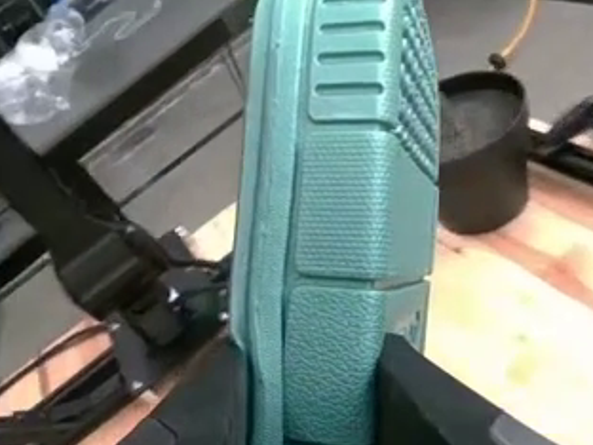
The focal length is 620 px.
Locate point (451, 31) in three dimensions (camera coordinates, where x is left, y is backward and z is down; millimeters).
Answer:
(-678, -2832, -840)

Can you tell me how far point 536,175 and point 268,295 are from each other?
52.3cm

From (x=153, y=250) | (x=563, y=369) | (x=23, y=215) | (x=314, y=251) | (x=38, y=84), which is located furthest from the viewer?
(x=38, y=84)

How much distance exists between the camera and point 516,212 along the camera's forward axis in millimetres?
544

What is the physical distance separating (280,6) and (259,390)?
0.216 feet

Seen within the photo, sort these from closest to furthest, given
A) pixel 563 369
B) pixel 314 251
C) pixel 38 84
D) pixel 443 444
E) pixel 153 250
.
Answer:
pixel 443 444
pixel 314 251
pixel 563 369
pixel 153 250
pixel 38 84

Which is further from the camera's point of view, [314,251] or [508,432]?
[314,251]

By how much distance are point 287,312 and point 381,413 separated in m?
0.021

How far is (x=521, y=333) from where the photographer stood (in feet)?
1.517

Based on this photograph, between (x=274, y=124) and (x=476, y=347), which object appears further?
(x=476, y=347)

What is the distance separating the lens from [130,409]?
23.74 inches

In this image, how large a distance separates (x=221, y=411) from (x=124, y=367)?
572 millimetres

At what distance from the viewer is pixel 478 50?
2.618 metres

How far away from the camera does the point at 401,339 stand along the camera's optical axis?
10.3 centimetres

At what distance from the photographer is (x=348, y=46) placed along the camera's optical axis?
10.6 cm

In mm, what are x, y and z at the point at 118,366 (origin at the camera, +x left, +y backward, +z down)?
(188, -631, 151)

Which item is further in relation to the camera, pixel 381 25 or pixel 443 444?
pixel 381 25

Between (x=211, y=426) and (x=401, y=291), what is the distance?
0.052 metres

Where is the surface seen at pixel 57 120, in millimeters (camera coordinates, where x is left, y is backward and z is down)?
(368, -936, -156)

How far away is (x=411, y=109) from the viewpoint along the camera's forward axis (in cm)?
11.9

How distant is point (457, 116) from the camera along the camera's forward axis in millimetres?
539

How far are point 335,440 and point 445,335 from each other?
1.363ft

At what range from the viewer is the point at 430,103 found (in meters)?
0.136
